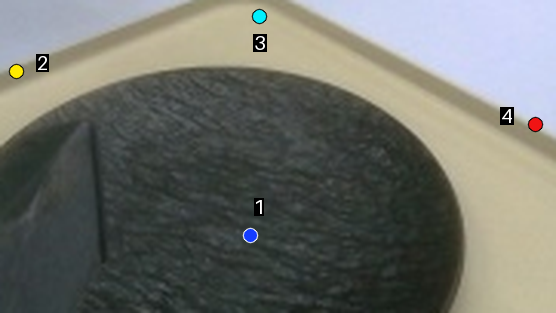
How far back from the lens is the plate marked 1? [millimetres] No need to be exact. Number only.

295

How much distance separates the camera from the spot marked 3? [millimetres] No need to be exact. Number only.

452

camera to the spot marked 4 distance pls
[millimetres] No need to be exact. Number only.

377

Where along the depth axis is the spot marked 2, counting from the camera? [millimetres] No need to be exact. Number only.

384

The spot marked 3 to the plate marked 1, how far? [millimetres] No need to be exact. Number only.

204

